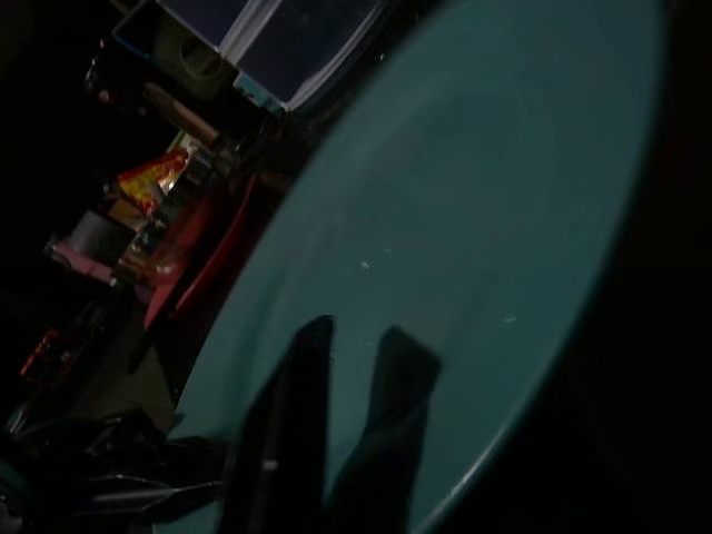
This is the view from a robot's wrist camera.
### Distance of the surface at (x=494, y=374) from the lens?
Somewhere near 7.4 cm.

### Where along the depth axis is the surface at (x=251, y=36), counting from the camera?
Approximately 50.6 cm.

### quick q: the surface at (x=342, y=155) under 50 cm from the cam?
Yes

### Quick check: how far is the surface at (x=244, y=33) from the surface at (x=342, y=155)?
Around 36.5 cm.

